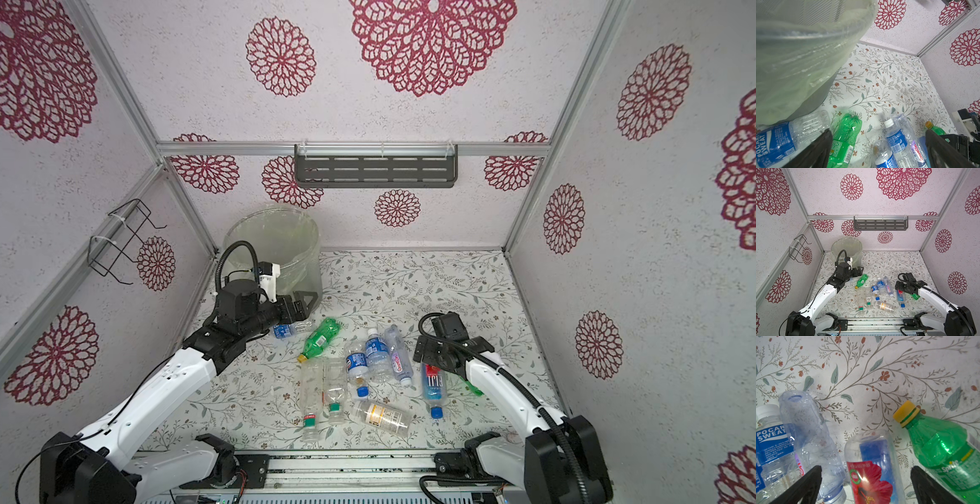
Q: What lateral offset separates the blue bottle near (778, 141) from the gripper's fingertips? Tell me briefly.
A: For the blue bottle near (778, 141): 19 cm left.
Q: how far do I still have to push forward to be even with the blue bottle near (778, 141)
Tell me briefly.
A: 5 cm along the approach axis.
